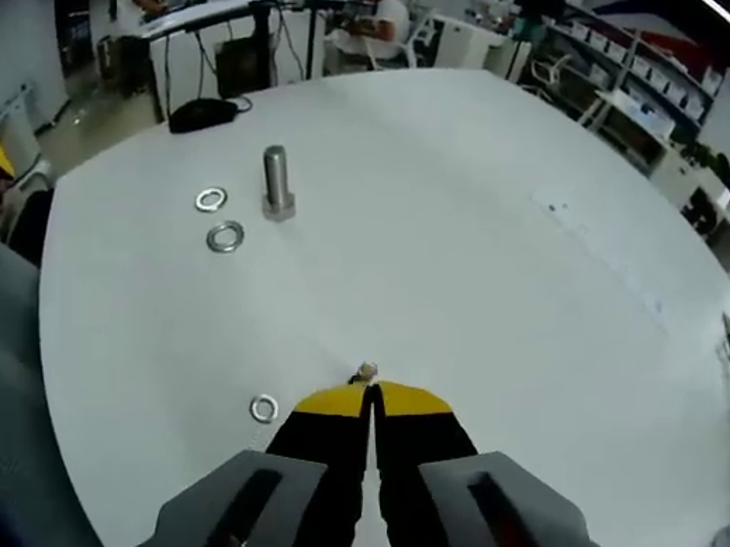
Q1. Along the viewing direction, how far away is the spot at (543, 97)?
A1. 11.8 feet

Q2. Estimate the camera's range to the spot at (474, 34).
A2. 8.0 feet

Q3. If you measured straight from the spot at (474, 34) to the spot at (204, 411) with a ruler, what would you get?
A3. 12.7 feet

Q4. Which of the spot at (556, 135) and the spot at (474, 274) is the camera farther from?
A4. the spot at (556, 135)

